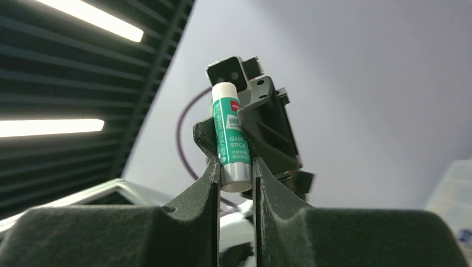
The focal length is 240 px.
Q1. Hey, is the glue stick at x=231, y=143 within 0.01 m of your fingertips right now? (yes/no)
A1. No

Q2. Hey, is the small white cap at x=223, y=90 within 0.048 m of your fingertips right now? (yes/no)
A2. No

